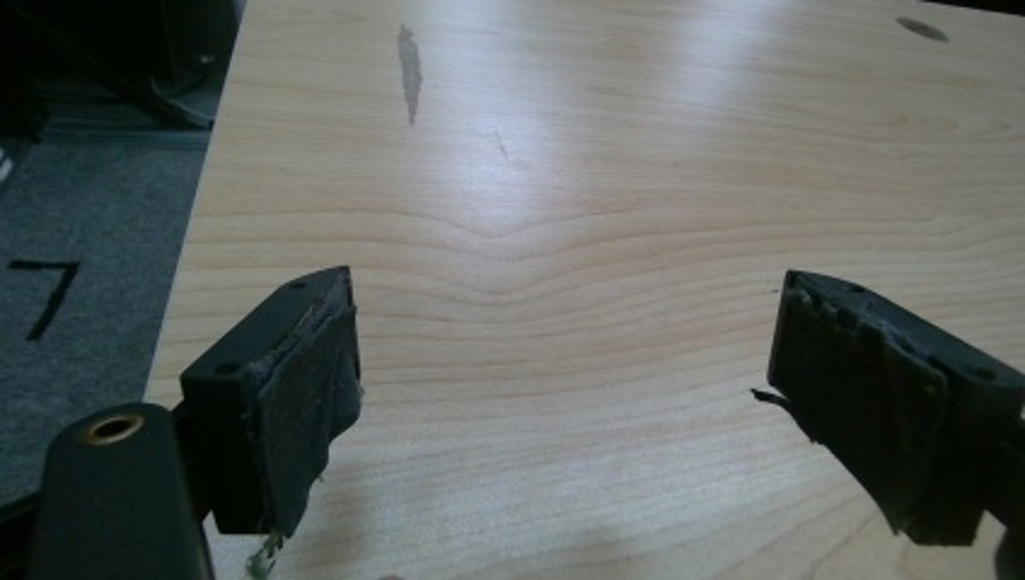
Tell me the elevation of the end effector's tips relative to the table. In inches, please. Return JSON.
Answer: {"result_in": 1.2}
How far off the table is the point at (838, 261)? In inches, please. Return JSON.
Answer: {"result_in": 0.0}
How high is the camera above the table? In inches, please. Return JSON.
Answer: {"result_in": 4.5}
